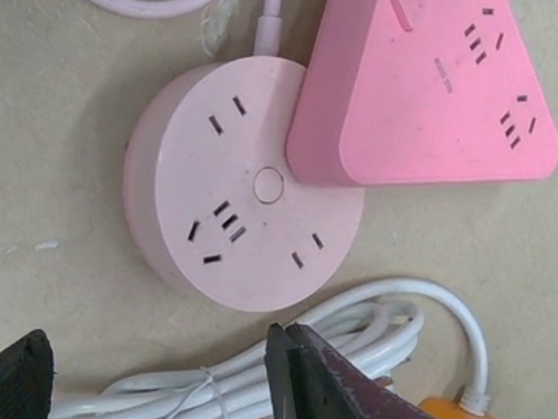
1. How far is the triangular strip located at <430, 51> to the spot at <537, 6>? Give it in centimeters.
Just about 11.9 cm.
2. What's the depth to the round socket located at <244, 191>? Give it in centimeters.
The camera is 25.7 cm from the round socket located at <244, 191>.
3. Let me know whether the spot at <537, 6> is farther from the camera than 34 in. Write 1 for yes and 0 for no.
0
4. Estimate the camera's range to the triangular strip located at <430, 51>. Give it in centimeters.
Close to 26.4 cm.
